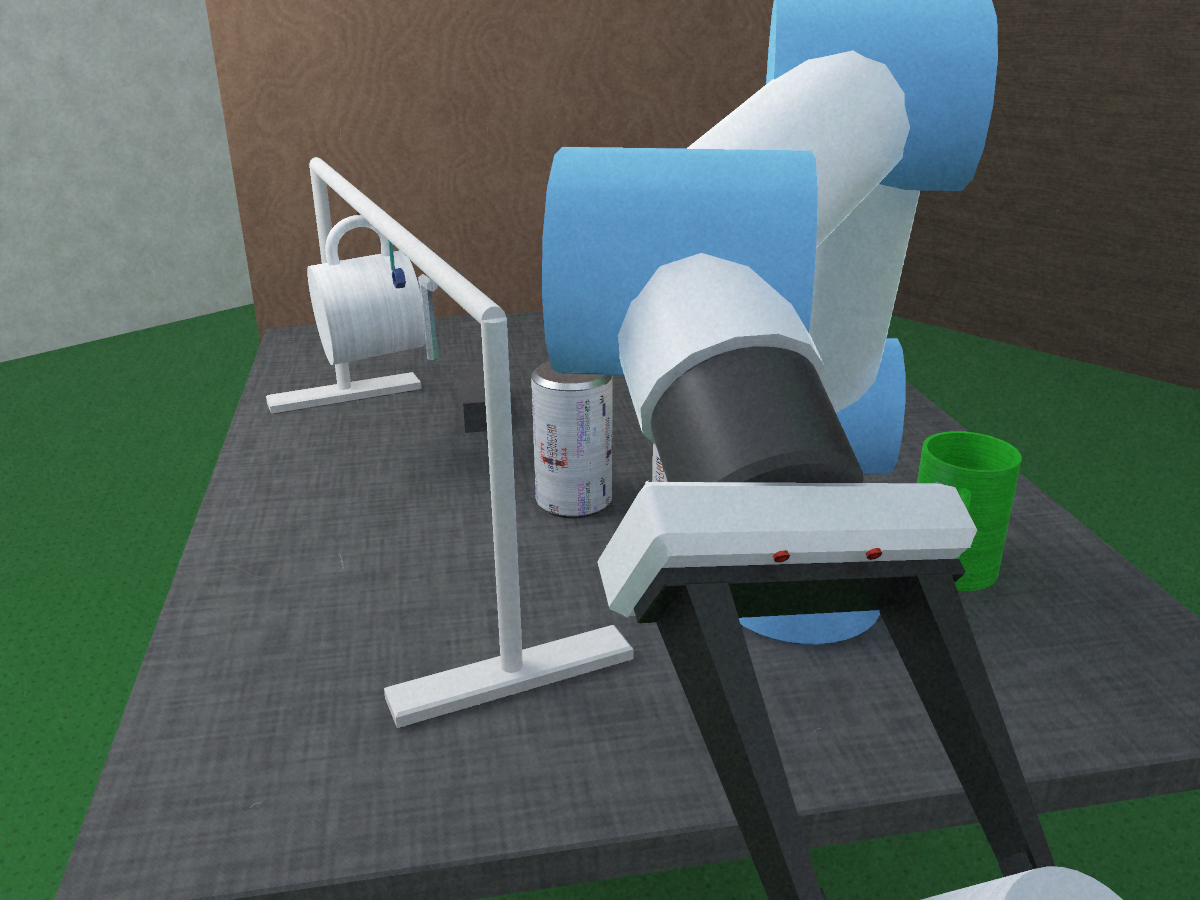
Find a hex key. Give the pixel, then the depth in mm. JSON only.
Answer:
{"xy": [428, 316], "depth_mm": 671}

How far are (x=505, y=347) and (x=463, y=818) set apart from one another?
0.258m

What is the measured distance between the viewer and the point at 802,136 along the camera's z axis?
406mm

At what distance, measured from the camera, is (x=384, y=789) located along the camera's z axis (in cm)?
56.2

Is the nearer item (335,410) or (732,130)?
(732,130)

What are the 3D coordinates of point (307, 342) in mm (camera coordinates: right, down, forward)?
(-363, -134, 1238)

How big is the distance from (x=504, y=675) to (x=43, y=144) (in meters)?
2.928

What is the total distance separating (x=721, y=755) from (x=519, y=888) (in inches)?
12.09

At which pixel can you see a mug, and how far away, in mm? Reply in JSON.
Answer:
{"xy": [364, 301], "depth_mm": 821}

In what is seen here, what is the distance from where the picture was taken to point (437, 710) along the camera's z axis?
612 millimetres

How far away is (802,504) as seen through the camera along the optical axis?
30.7 centimetres

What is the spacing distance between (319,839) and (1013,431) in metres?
2.329

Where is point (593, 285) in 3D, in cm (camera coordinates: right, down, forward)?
(-0.2, -6.0, 36.2)

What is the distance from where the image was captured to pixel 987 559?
73.0cm

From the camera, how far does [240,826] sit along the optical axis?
1.766 feet

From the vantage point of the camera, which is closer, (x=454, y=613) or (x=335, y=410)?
(x=454, y=613)

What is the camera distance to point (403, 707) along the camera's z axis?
1.991 feet

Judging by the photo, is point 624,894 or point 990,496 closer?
point 990,496

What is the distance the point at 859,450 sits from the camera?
0.628 m
